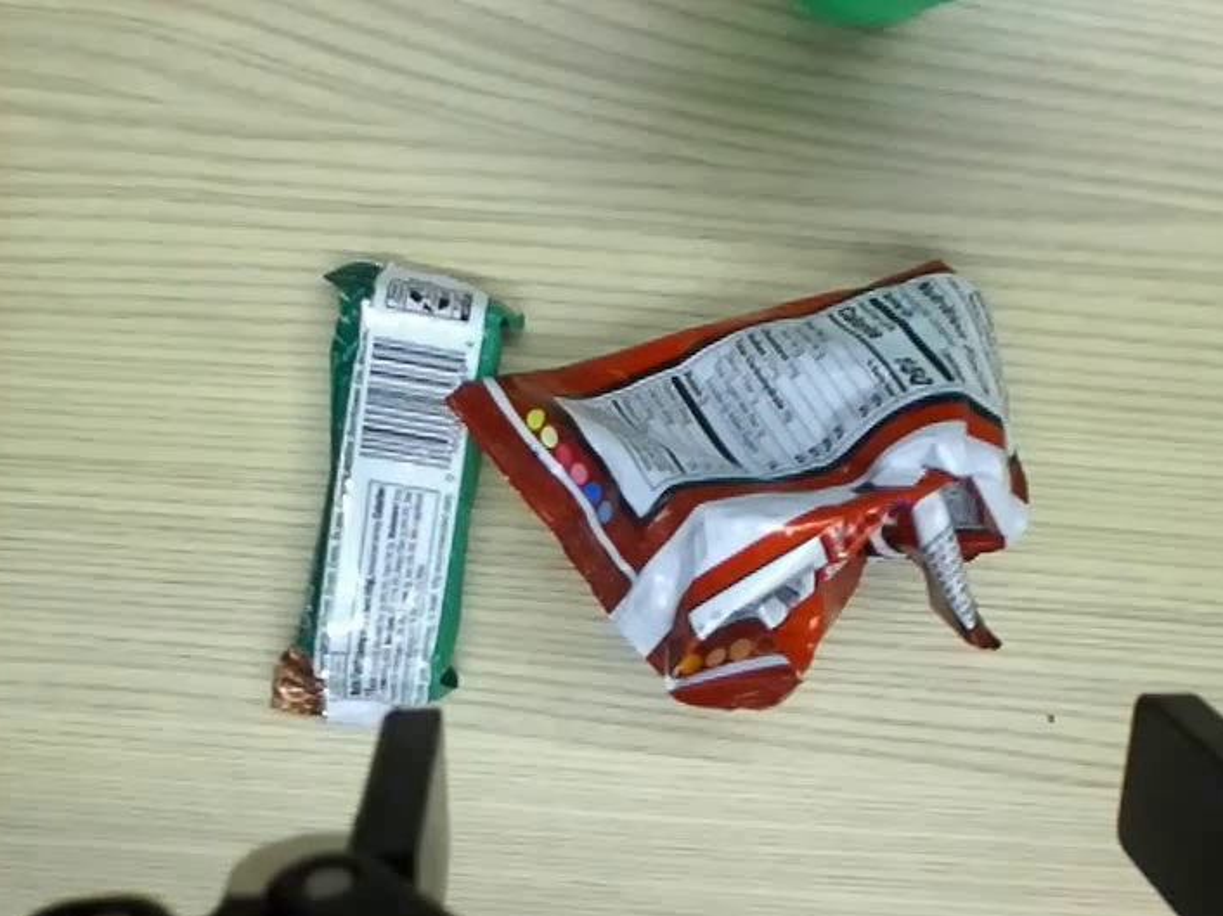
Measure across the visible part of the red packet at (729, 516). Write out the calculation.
Actual size ≈ 10.9 cm
Edges: (569, 558), (1008, 444)
Size in pixels = sqrt((1008 - 569)^2 + (558 - 444)^2) = 454 px
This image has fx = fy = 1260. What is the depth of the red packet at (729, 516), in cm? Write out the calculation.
Distance from the camera = focal length * actual size / size in pixels = 1260 * 10.9 / 454 = 30.3 cm
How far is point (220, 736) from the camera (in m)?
0.378
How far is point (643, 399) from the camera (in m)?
0.329
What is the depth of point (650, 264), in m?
0.354
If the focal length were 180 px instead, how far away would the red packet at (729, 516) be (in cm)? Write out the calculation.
Distance from the camera = focal length * actual size / size in pixels = 180 * 10.9 / 454 = 4.3 cm
